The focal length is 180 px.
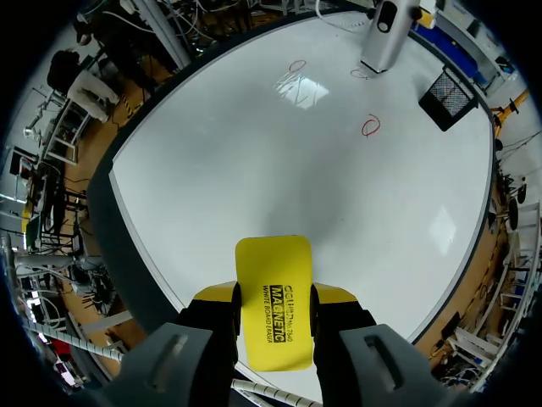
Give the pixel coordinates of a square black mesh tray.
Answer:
(446, 97)

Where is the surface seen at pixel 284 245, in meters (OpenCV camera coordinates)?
(0.006, 0.022, 0.103)

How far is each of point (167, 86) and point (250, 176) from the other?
0.29 metres

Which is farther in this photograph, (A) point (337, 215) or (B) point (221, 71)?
(B) point (221, 71)

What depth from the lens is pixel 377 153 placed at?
193 millimetres

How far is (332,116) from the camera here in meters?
0.21

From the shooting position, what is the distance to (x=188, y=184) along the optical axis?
212 millimetres

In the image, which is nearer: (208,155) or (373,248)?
(373,248)

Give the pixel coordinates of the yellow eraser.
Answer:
[273,271]

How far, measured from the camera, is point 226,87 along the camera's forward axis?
232mm

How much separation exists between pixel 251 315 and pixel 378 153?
0.22 metres

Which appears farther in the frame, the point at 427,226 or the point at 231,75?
the point at 231,75

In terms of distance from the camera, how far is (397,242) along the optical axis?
0.17 meters

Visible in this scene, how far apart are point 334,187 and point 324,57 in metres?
0.25

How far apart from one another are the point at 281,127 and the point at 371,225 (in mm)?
161

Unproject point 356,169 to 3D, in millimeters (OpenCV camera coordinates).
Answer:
(96, -46, 193)

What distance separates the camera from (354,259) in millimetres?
179

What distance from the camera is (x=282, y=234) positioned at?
0.627 feet

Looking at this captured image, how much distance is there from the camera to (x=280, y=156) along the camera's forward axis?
20.4cm
